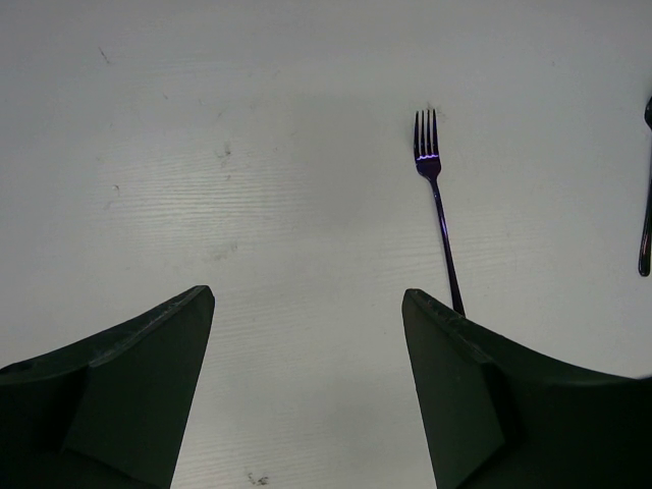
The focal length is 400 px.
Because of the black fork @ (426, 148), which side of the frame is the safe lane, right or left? left
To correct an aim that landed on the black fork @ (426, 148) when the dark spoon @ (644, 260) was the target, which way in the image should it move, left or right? right
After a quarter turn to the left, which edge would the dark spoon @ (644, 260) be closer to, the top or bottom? top
